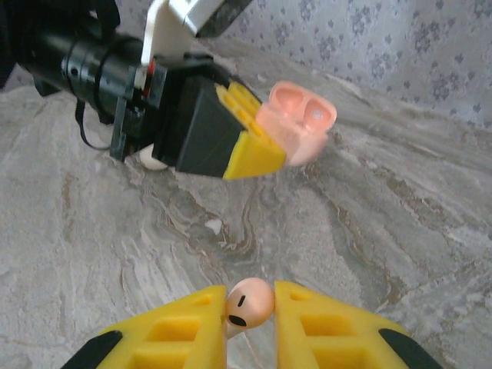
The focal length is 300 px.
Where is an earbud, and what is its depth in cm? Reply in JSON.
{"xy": [247, 302], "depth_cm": 8.8}
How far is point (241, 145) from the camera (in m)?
0.181
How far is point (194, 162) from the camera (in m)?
0.193
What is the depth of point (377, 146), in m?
0.446
